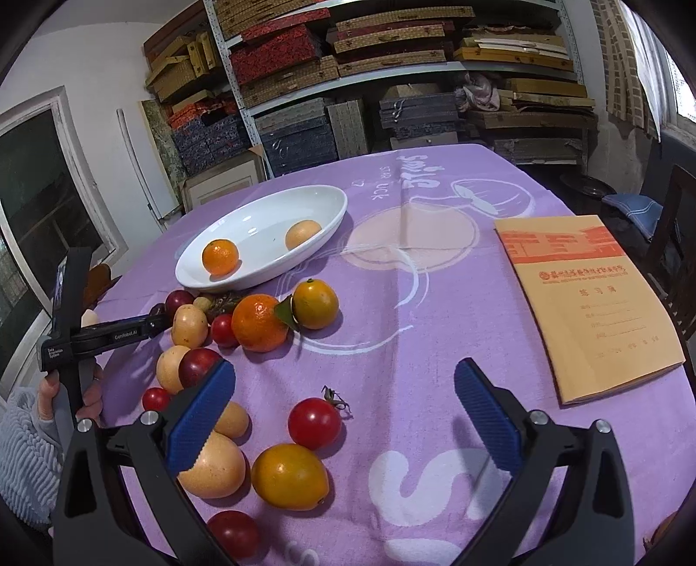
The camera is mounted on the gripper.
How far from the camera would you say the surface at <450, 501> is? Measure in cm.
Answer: 9.4 centimetres
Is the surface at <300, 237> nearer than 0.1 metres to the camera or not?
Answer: nope
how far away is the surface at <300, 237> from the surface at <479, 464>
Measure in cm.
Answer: 25.9 centimetres
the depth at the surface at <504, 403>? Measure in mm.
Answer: 70 millimetres
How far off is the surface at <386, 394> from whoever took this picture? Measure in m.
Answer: 0.155 metres
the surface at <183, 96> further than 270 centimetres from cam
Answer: nope
